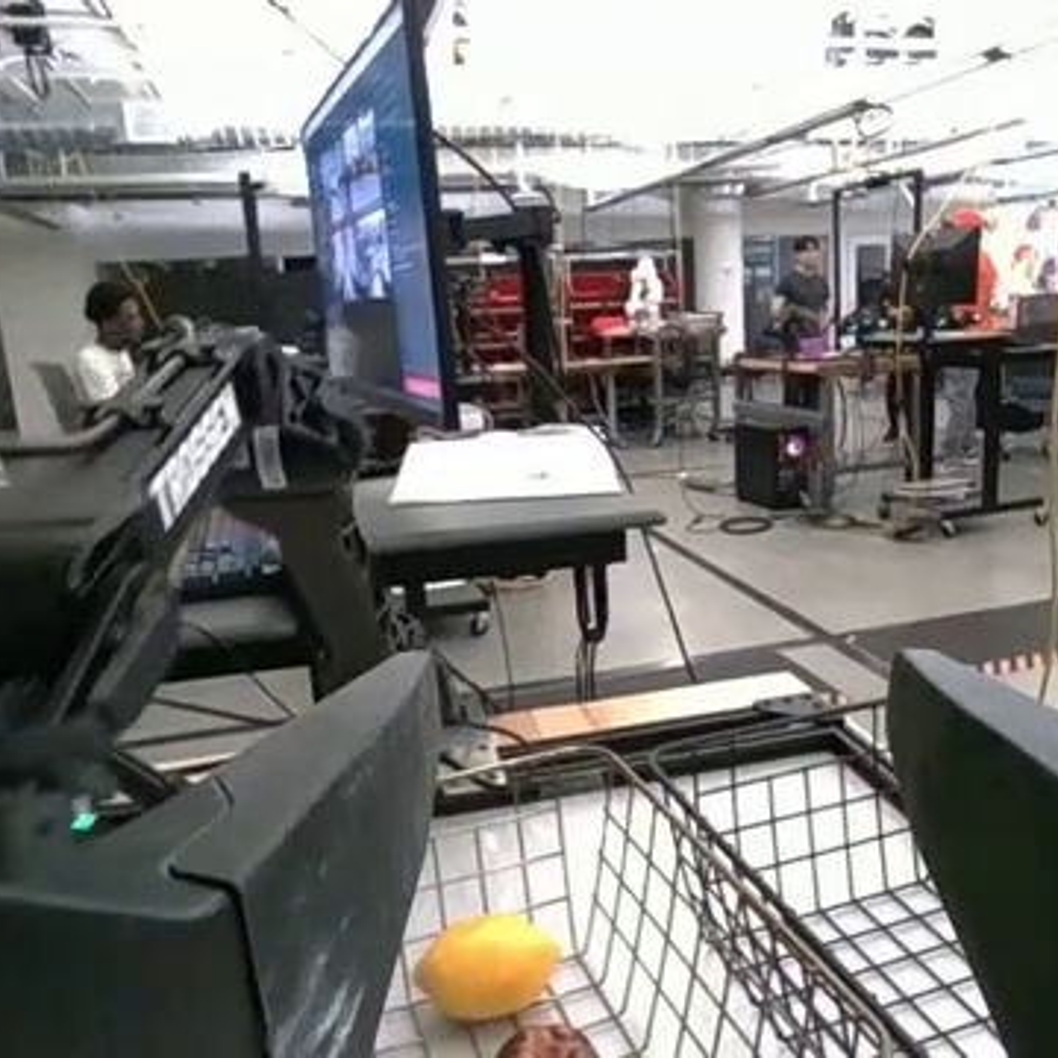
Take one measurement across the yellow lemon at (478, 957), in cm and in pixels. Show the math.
Physical size ≈ 5.9 cm
Edge pixels: (450, 929), (527, 1006)
Apparent size = sqrt((527 - 450)^2 + (1006 - 929)^2) = 109 px
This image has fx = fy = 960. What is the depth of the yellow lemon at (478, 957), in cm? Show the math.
Depth = focal length * physical size / apparent size = 960 * 5.9 / 109 = 52.0 cm
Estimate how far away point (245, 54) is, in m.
5.382
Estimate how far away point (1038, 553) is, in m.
4.455
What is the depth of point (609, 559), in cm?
118.3
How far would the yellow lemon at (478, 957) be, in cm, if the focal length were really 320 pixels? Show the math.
Depth = focal length * physical size / apparent size = 320 * 5.9 / 109 = 17.3 cm
